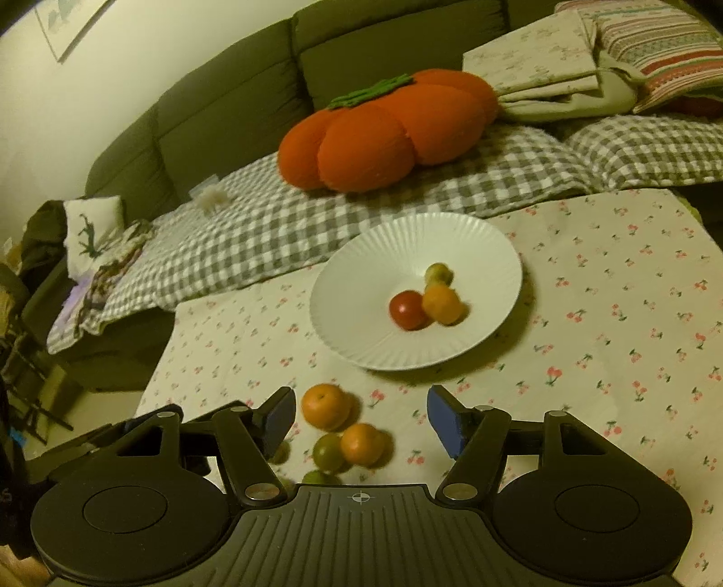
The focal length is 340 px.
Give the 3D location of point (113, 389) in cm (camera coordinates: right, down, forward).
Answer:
(-97.2, 29.9, 102.7)

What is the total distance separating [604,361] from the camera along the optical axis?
0.21 meters

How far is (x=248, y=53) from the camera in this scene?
73.6 cm

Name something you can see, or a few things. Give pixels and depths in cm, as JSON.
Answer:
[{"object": "white ribbed plate", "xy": [362, 271], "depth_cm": 37.0}, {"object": "checked blanket", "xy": [271, 226], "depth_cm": 47.8}, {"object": "sofa", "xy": [235, 104], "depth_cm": 79.7}, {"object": "red fruit", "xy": [409, 309], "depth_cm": 29.9}, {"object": "smaller orange fruit", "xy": [363, 444], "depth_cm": 23.3}, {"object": "pumpkin-shaped cushion", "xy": [384, 136], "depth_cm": 36.5}]

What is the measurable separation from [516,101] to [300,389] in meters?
0.55

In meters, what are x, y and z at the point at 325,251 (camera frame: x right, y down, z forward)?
(-0.050, -0.081, 0.443)

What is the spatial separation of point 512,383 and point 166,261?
2.017 feet

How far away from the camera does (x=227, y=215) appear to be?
577 mm

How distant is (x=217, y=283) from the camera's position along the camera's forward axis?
0.51 meters

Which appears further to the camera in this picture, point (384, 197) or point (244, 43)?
point (244, 43)

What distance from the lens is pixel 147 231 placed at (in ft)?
2.96

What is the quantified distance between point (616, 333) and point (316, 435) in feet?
0.90

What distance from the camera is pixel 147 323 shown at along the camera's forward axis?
621mm

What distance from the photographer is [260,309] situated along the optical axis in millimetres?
447

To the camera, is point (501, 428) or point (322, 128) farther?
point (322, 128)

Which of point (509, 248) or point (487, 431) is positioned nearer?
point (487, 431)

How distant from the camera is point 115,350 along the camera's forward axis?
0.76 m

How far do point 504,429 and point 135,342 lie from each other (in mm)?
856
